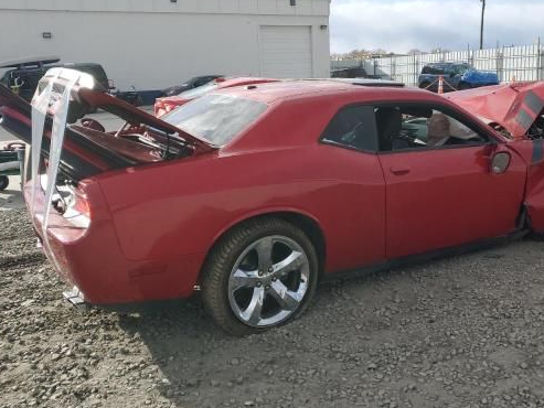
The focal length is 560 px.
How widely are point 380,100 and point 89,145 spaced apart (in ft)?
6.37

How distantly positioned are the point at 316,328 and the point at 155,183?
1343 mm

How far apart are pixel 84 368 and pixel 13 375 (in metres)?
0.37

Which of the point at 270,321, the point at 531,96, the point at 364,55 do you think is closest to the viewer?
the point at 270,321

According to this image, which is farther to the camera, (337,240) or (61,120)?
(337,240)

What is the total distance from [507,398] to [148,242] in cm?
199

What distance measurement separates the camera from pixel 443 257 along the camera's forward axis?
14.0 ft

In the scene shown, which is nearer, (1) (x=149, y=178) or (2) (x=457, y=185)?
(1) (x=149, y=178)

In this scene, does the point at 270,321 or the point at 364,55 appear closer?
the point at 270,321

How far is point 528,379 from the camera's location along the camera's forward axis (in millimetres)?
2848

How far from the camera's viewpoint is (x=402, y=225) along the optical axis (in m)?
3.82

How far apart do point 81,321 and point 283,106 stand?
1906 mm

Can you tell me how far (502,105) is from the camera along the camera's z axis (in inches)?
201

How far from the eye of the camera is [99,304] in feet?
10.0

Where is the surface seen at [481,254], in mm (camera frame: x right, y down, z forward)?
(1755, 421, 4608)

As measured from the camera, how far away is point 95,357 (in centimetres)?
326

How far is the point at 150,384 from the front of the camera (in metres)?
2.99

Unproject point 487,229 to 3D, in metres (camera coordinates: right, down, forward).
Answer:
(1.68, 0.20, 4.31)

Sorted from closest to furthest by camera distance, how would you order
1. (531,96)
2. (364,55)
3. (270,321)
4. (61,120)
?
(61,120) < (270,321) < (531,96) < (364,55)

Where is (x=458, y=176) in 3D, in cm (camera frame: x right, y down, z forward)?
(135, -20, 401)

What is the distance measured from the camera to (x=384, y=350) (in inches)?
126

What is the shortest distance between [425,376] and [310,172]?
1.34m

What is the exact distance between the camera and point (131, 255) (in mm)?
2999
